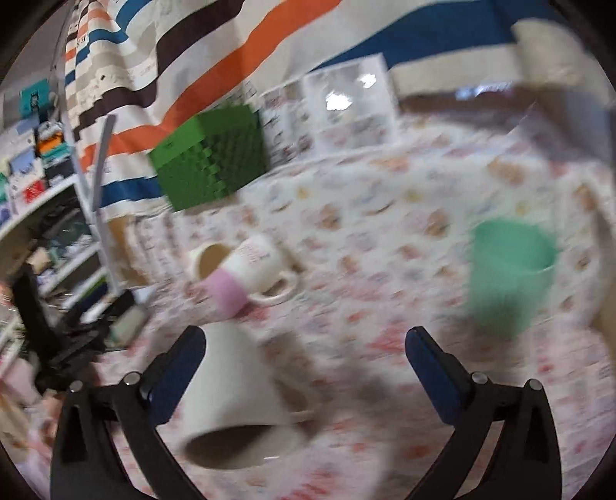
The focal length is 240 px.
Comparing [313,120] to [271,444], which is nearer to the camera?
[271,444]

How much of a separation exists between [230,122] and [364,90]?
8.27 inches

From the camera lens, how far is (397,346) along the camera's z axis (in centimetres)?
20.5

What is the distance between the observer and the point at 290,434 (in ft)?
0.508

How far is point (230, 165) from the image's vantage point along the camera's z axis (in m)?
0.316

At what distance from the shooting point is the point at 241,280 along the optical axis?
0.295m

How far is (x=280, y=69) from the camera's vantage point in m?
0.310

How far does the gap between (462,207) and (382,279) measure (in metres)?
0.138

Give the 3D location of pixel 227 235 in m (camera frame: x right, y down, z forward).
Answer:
(-0.141, -0.042, 0.402)

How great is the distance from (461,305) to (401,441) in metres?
0.160

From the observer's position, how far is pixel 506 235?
0.177 metres

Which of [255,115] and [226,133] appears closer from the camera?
[226,133]

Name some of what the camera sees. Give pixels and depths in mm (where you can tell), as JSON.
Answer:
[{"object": "white cup", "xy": [235, 400]}, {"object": "mint-green cup", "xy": [508, 269], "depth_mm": 125}]

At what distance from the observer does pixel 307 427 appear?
0.522ft

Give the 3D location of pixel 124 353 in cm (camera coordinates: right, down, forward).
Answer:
(-31.1, 16.0, 28.9)

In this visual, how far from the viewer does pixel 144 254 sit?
0.600 m

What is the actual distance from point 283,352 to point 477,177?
0.273m

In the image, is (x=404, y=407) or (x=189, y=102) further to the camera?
(x=189, y=102)
